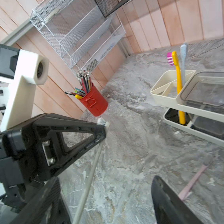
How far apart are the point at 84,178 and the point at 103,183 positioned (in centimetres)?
8.5

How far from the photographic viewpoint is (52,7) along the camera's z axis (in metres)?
0.513

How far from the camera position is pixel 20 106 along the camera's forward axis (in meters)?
0.147

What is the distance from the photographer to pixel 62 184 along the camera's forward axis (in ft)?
1.581

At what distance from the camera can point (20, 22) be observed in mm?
542

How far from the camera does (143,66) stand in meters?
0.652

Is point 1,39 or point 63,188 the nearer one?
point 63,188

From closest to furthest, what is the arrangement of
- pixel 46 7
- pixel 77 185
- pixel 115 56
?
1. pixel 77 185
2. pixel 46 7
3. pixel 115 56

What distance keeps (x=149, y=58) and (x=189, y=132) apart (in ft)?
1.455

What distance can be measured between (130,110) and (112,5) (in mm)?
509

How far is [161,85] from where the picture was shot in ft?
1.066

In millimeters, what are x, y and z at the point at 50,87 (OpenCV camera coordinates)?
(-310, -115, 646)

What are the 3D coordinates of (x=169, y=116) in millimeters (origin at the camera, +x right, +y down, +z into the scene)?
(160, 10, 382)

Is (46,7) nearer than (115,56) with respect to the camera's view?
Yes

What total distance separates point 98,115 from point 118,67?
38.5 cm

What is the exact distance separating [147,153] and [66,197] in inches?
11.77

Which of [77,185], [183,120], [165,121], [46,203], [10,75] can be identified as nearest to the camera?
[46,203]

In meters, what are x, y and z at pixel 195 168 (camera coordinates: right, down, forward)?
(0.174, 0.110, 0.286)

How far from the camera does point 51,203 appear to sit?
80 mm

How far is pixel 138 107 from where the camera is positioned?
50.0cm

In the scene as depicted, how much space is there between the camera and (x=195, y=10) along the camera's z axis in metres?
0.489

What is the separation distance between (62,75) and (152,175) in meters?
0.587
